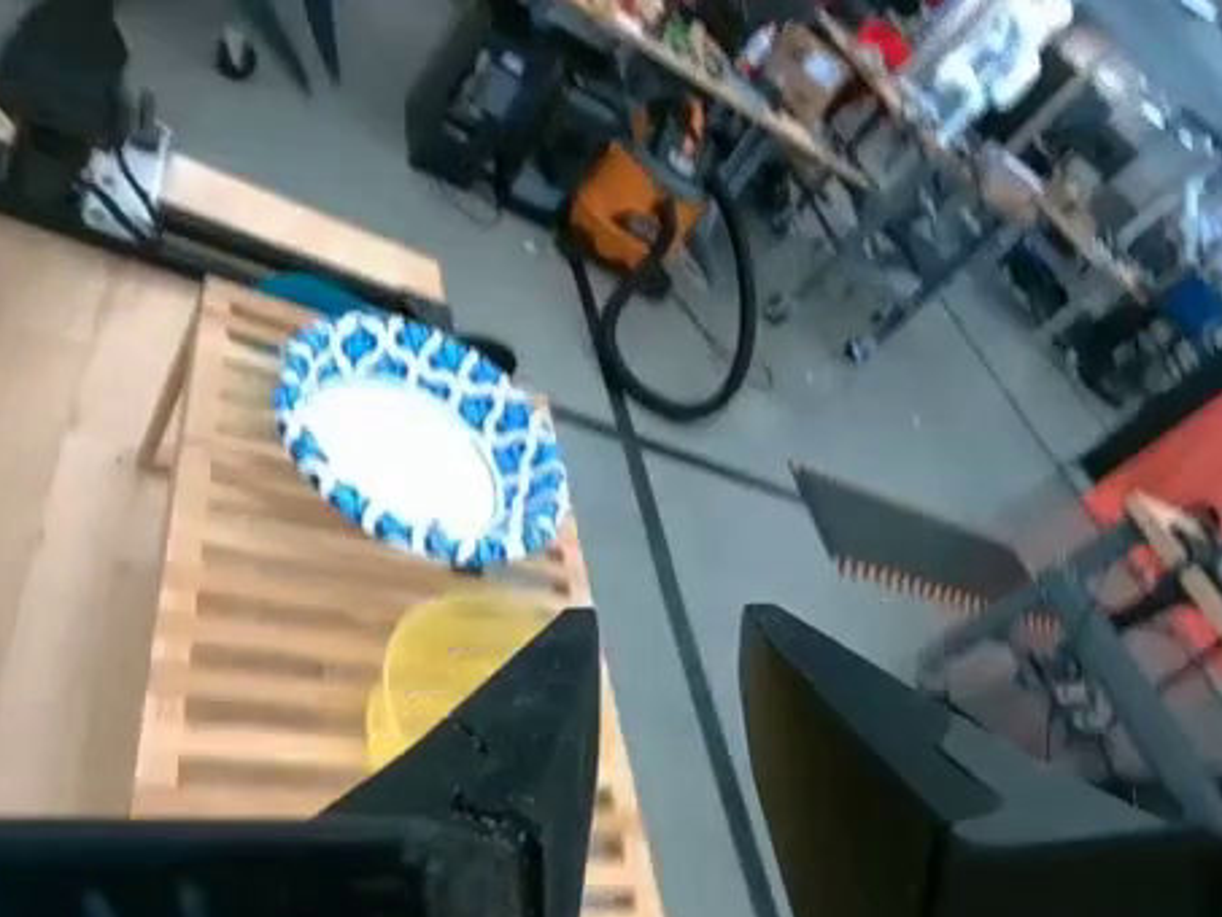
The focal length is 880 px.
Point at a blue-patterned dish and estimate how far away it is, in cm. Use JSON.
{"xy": [419, 440], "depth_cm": 55.7}
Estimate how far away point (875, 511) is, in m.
3.34
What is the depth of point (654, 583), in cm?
227.2
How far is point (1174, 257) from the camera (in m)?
5.24
